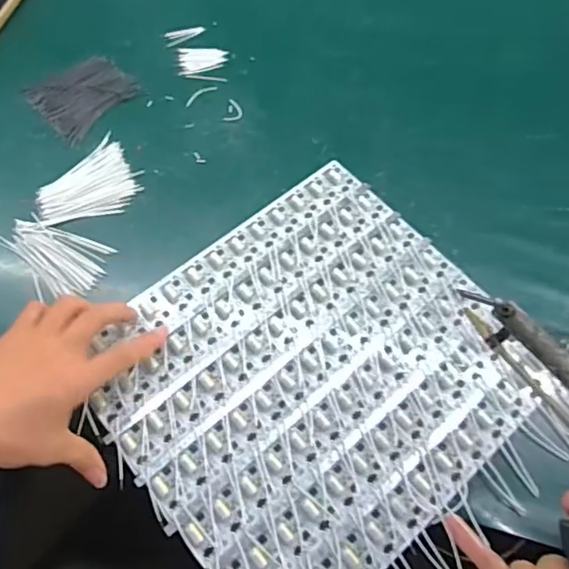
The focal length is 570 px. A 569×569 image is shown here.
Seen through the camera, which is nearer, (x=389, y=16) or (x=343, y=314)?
(x=343, y=314)

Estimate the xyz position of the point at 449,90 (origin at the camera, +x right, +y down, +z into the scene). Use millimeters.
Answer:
(159, -194, 586)

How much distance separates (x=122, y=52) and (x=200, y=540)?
0.439 metres

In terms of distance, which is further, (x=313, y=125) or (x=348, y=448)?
(x=313, y=125)

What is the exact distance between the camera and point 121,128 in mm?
492

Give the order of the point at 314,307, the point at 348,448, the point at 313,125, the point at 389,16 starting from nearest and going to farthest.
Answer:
the point at 348,448 < the point at 314,307 < the point at 313,125 < the point at 389,16

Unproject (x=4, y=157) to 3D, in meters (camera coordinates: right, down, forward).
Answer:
(-0.247, -0.112, 0.460)

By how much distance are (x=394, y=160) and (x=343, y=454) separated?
26.9 cm

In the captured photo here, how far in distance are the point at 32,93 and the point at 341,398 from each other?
0.383 metres

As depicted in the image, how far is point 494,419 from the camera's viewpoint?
0.433 m

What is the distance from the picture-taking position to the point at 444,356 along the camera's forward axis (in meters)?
0.447

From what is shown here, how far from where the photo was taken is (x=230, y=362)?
1.353ft

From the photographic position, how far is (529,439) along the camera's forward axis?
43.2 cm

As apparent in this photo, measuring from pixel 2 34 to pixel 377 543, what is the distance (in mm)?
545

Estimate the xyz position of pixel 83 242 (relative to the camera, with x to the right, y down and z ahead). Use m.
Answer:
(-0.163, -0.034, 0.436)

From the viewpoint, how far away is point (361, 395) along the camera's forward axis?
42.1 centimetres

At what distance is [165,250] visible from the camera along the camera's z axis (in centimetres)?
44.7

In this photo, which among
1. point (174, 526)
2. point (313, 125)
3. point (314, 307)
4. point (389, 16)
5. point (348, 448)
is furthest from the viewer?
point (389, 16)

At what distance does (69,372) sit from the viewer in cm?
35.7

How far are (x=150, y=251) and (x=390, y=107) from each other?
0.275m

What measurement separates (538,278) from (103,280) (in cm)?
34.3

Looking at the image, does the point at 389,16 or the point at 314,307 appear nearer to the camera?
the point at 314,307

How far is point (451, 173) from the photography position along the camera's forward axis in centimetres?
54.1
